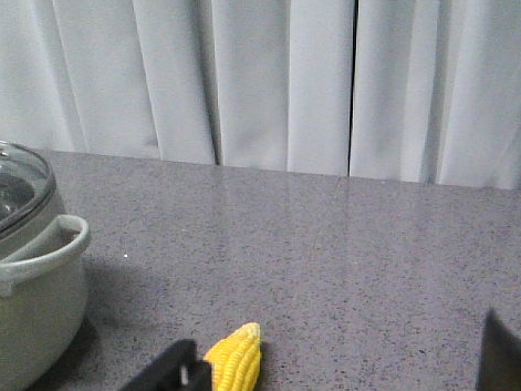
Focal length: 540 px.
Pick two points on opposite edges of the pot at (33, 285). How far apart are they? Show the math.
Actual span ≈ 18.1 cm
Edge pixels: (35, 154), (35, 379)
Span in the image = 379 - 154 = 225 px
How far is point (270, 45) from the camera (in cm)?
72.6
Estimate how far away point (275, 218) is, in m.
0.668
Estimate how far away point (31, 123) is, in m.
0.834
